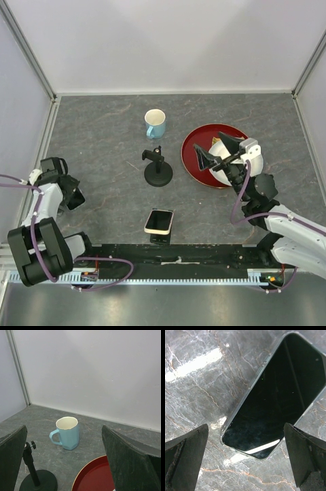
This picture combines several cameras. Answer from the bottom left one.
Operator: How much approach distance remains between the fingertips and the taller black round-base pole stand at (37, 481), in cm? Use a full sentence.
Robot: The approach-axis offset between the TCP and the taller black round-base pole stand at (37, 481) is 0.7 cm.
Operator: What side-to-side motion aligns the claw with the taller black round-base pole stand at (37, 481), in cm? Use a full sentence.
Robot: Lining my fingers up with the taller black round-base pole stand at (37, 481) takes a sideways move of 7.9 cm left.
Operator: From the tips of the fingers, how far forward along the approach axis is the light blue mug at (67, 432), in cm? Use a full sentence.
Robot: Moving straight along its axis, the tool tip reaches the level of the light blue mug at (67, 432) after 15.6 cm.
